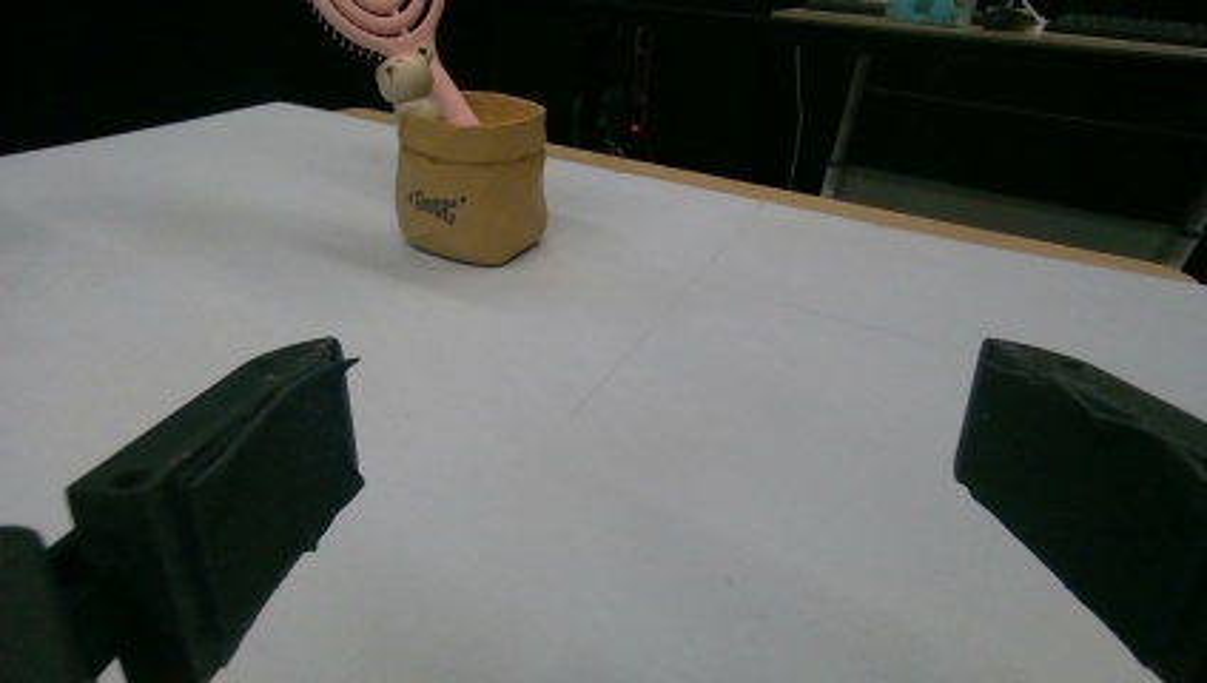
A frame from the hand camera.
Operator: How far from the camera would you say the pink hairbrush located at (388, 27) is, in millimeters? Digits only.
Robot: 302
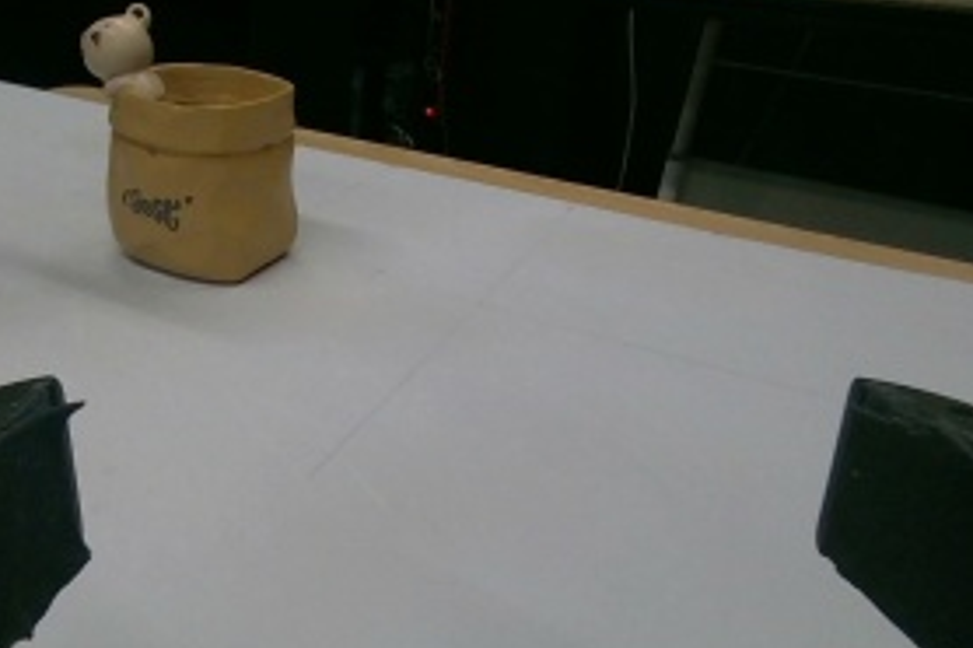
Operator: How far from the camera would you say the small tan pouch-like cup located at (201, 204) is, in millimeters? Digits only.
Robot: 309
